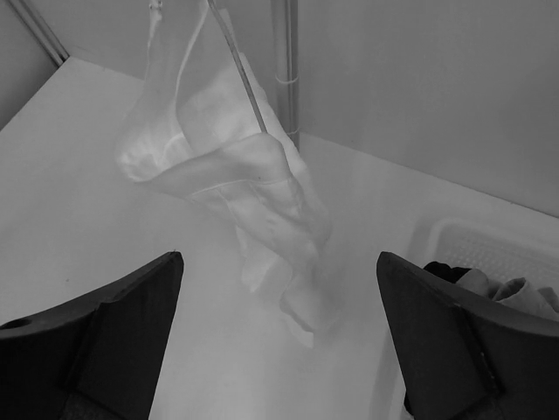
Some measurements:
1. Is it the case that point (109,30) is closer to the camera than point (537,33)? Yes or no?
No.
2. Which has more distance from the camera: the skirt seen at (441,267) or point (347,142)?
Point (347,142).
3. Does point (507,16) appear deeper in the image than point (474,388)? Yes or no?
Yes.
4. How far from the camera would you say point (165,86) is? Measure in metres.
0.255 meters.
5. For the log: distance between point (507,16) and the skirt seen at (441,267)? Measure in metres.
0.293 meters.
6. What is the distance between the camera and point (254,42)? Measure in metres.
0.536 meters.
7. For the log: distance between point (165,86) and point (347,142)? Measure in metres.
0.463 meters.
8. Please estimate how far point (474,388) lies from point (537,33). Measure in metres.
0.449 meters.
